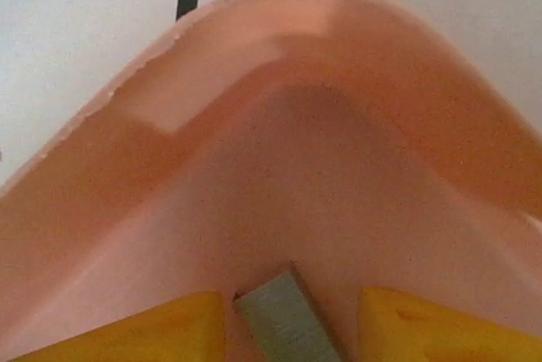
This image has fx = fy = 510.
What lateral and vertical jog brings the TCP onto the line toward the tray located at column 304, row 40? Answer: right 0.3 centimetres, then up 4.4 centimetres
What left-right shift would put the TCP in line with the staples? Answer: right 0.2 centimetres
Robot, how far forward along the gripper's axis is the tray from your fingertips? Answer: 2.5 centimetres
My hand camera: how far up or down to the staples from my aim? Answer: down 1.0 centimetres
